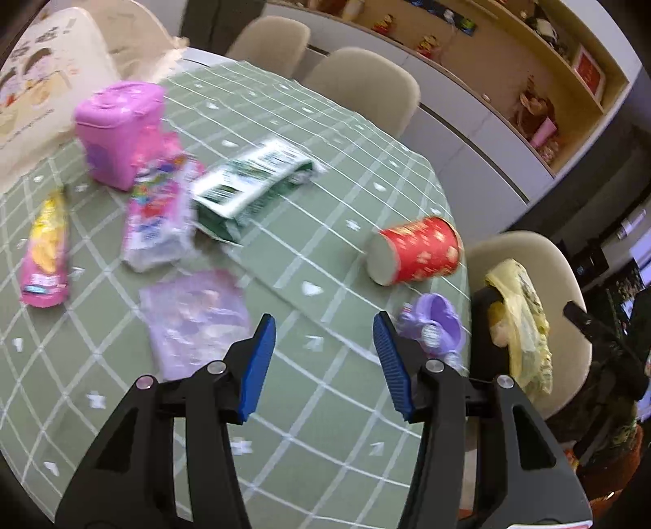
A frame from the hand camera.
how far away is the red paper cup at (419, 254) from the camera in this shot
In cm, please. 21.6 cm
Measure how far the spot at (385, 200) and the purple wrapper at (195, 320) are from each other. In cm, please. 27.5 cm
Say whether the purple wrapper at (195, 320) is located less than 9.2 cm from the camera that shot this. no
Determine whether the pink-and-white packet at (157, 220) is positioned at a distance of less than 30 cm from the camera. yes
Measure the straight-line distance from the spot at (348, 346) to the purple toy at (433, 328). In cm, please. 7.3 cm
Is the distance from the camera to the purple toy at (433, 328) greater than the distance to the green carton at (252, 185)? no
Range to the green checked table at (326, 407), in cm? 16.7 cm
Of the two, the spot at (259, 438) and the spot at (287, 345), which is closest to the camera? the spot at (259, 438)
